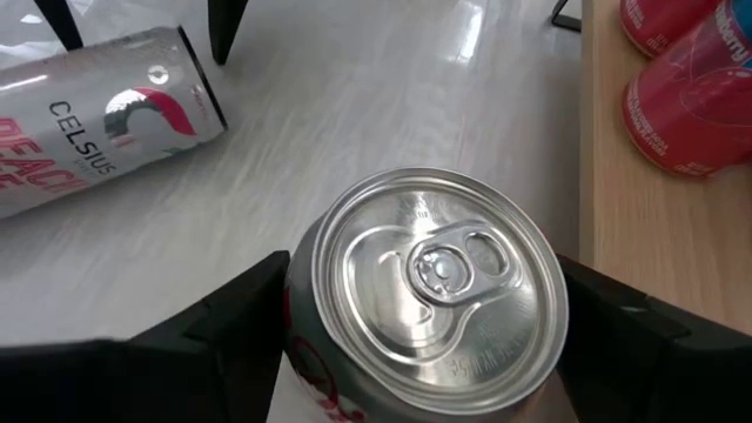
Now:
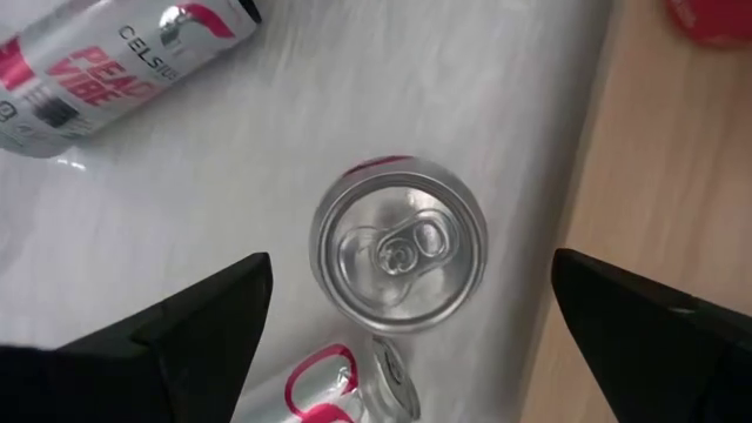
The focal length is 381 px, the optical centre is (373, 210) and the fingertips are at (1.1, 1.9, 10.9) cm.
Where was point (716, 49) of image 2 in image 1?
[685, 179]
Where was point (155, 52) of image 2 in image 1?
[91, 136]
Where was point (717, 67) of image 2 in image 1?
[689, 194]
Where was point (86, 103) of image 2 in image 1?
out of view
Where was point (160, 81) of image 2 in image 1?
[85, 173]
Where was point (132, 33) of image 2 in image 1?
[67, 110]
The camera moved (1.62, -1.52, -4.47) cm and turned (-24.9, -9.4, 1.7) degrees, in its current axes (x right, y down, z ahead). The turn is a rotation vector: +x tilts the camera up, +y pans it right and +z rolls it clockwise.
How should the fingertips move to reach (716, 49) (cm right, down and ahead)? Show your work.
In image 1: (685, 179)
Lens distortion: small
Without the rotation = (685, 179) rotated by (24.9, 9.4, -1.7) degrees = (874, -47)
Disparity in x = 874 - 716 = 158 px
Pixels from centre = 874 - 373 = 501 px
Depth = (focal length * move right - pixels from centre * move ahead) / disparity = (381 * 1.62 - 501 * (-4.47)) / 158 = (617.22 - (-2239.47)) / 158 = 2856.69 / 158 = 18.1 cm
Right of the camera ≈ 16.5 cm
Down from the camera ≈ -7.7 cm
Offset = (right, down, depth) - fingertips = (16.5, -7.7, 18.1) - (1.1, 1.9, 10.9) = (15.4, -9.6, 7.2) cm
Between the fingers? no
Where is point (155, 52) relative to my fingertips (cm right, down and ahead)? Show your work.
In image 1: (91, 136)
Lens distortion: small
Without the rotation = (91, 136) rotated by (24.9, 9.4, -1.7) degrees = (132, -35)
Disparity in y = -35 - 52 = -87 px
Pixels from centre = -35 - 210 = -245 px
Depth = (focal length * move down - pixels from centre * move ahead) / disparity = (381 * (-1.52) - (-245) * (-4.47)) / (-87) = (-579.12 - 1095.15) / (-87) = -1674.27 / (-87) = 19.2 cm
Right of the camera ≈ -11.1 cm
Down from the camera ≈ -8.1 cm
Offset = (right, down, depth) - fingertips = (-11.1, -8.1, 19.2) - (1.1, 1.9, 10.9) = (-12.2, -10.0, 8.3) cm
Between the fingers? no
